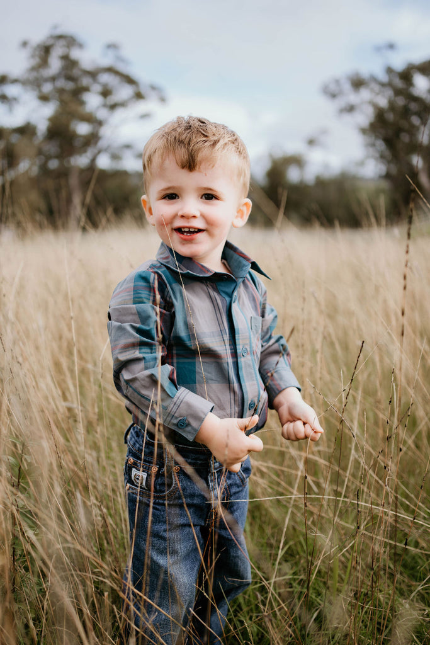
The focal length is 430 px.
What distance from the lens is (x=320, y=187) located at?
1134 inches

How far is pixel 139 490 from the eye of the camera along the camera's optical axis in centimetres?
116

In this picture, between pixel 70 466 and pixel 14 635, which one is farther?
pixel 70 466

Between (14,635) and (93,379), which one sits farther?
(93,379)

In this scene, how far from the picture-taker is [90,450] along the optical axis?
1708mm

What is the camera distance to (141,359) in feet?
3.41

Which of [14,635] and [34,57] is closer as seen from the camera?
[14,635]

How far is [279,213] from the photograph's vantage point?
7.27ft

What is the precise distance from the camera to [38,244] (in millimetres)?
3832

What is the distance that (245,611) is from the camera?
4.82 ft

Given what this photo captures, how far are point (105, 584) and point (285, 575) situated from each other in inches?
25.3

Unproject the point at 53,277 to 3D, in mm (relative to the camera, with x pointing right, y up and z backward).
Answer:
(-1262, 351, -3352)

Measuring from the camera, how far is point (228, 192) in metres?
1.22

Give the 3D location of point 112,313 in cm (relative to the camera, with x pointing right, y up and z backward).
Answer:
(-26, 2, -109)

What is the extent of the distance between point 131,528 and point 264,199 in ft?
6.42

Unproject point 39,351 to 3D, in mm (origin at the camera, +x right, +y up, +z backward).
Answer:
(-833, -136, -2045)

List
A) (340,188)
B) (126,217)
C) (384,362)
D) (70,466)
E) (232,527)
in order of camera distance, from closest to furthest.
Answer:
(232,527) → (70,466) → (384,362) → (126,217) → (340,188)

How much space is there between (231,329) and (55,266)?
2.81 metres

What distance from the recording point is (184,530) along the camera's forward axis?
3.85 ft

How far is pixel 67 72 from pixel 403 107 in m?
16.5

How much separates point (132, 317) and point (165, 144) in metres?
0.48

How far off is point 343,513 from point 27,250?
278cm

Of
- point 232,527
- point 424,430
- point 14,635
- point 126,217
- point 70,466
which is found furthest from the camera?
point 126,217
